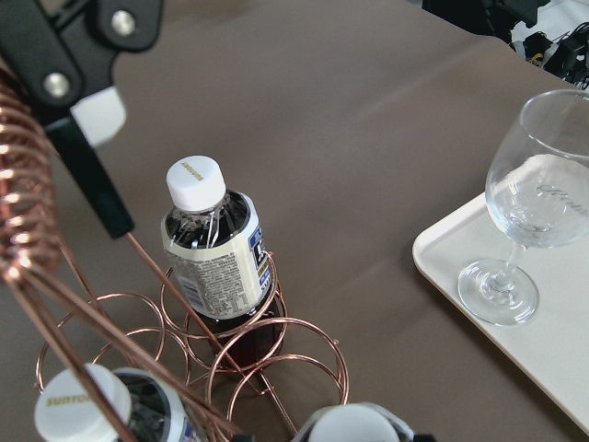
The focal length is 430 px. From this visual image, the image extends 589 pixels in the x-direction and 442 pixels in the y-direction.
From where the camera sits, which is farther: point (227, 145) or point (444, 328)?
point (227, 145)

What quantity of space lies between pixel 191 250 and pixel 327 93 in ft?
1.439

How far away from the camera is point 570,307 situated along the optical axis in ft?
1.235

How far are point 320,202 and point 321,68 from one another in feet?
0.905

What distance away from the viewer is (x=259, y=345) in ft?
1.114

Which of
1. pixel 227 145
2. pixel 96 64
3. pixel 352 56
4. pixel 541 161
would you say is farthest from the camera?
pixel 352 56

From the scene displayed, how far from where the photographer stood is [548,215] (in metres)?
0.260

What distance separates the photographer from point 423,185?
0.488 m

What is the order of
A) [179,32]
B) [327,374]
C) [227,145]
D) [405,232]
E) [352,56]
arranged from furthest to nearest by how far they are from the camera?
[179,32] > [352,56] > [227,145] > [405,232] > [327,374]

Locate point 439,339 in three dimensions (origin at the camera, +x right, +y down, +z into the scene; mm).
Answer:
(127, 105, 375)

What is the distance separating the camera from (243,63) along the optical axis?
703mm

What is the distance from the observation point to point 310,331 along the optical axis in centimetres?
39.4

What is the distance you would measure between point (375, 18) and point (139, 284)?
23.30 inches

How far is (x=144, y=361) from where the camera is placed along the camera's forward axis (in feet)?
0.444

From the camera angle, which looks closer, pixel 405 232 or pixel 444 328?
pixel 444 328

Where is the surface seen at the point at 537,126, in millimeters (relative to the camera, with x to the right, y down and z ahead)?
(148, -57, 261)

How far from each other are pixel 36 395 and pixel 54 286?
379 mm

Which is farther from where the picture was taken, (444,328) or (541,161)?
(444,328)

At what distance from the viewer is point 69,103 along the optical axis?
92mm

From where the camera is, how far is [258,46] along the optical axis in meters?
0.732

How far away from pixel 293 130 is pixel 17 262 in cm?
51.5

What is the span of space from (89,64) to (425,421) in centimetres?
34.4

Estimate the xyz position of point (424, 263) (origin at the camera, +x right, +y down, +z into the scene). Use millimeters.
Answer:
(128, 44, 421)
